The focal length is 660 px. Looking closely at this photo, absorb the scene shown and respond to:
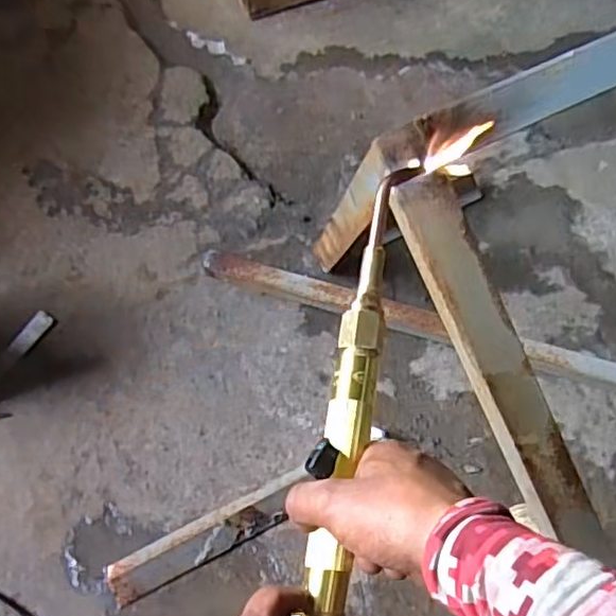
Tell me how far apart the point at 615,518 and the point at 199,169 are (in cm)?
78.0

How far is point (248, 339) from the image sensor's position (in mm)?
903

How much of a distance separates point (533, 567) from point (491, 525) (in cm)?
2.8

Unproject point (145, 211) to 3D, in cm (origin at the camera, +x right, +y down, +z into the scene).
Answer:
(-24.1, -13.6, 104.5)

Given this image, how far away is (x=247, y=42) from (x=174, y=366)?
2.058ft

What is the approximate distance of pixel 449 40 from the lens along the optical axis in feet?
3.913

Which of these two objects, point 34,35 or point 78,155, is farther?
point 34,35

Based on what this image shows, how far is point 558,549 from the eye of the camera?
0.836ft

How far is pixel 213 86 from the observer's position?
1.175 m

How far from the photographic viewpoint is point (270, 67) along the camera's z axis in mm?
1196

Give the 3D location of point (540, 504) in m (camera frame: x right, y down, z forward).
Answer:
(0.185, 0.156, 0.494)

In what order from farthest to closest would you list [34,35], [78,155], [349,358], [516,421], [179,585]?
[34,35], [78,155], [179,585], [516,421], [349,358]

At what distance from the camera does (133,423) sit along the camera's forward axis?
86.0 centimetres

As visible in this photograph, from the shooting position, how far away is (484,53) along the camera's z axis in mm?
1174

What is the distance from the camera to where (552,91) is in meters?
0.516

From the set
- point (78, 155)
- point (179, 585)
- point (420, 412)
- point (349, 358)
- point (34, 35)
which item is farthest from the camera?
point (34, 35)

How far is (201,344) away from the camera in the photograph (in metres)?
0.907

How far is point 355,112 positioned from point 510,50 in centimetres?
28.9

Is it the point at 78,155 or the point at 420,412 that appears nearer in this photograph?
the point at 420,412

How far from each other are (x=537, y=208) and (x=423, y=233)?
0.549 m

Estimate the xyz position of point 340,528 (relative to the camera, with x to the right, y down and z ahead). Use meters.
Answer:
(0.017, 0.113, 0.321)

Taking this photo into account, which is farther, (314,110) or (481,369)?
(314,110)

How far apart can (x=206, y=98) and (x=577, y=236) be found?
2.074 feet
